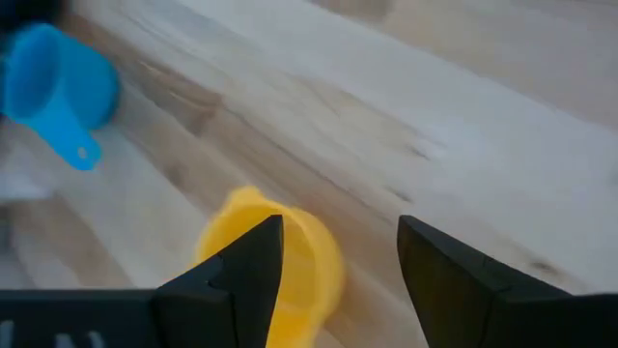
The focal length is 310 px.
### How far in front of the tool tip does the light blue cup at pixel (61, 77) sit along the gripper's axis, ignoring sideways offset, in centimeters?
16.9

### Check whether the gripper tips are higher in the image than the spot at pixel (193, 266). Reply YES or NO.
YES

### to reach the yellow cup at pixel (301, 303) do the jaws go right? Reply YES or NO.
NO

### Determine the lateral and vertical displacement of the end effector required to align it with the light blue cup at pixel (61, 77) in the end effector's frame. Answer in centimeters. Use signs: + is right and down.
(-21.6, -4.2)

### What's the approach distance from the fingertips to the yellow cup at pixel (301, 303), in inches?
2.2

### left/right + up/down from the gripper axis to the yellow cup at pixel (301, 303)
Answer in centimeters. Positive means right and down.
(-1.7, 8.5)

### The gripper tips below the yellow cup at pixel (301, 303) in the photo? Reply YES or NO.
NO

